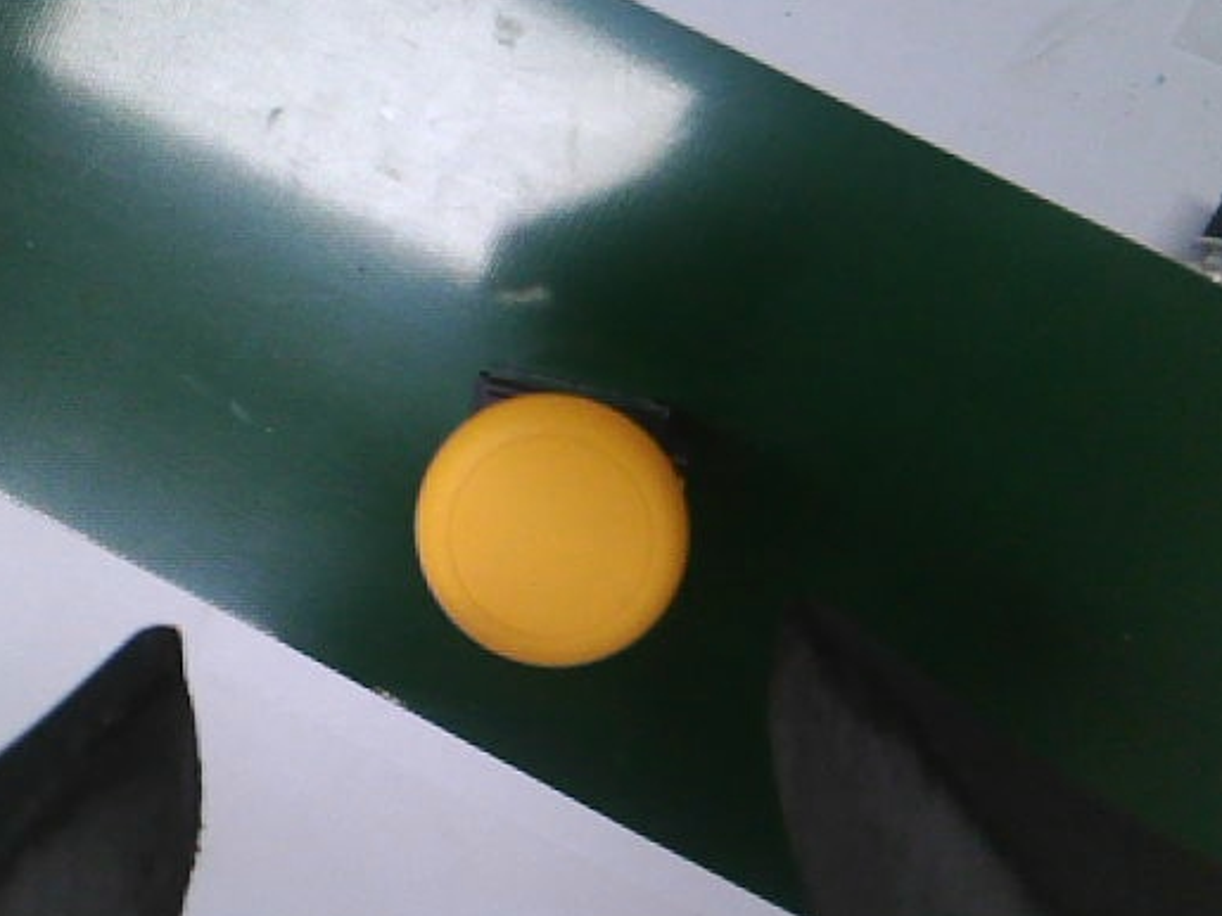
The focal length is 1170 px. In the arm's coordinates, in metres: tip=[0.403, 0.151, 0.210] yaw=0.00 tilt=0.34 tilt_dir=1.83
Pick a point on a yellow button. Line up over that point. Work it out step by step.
Yellow button: pixel (551, 509)
Where the gripper would land: (520, 633)
Error right in the picture ≈ 0.004 m
Error up in the picture ≈ 0.016 m
Picture right, in the arm's axes = (cos(yaw), sin(yaw)) = (cos(0.00), sin(0.00)) = (1.000, 0.000)
Picture up, in the arm's axes = (-sin(yaw), cos(yaw)) = (0.000, 1.000)
Move = error right × picture right + error up × picture up = 0.004 × (1.000, 0.000) + 0.016 × (0.000, 1.000) = (0.004, 0.016) m
New position = tip + move = (0.403, 0.151) + (0.004, 0.016) = (0.407, 0.167) m
Distance to move = √(0.004² + 0.016²) = 0.016 m
Lined up before moving (within 0.02 m)? 0.016 < 0.02, so yes
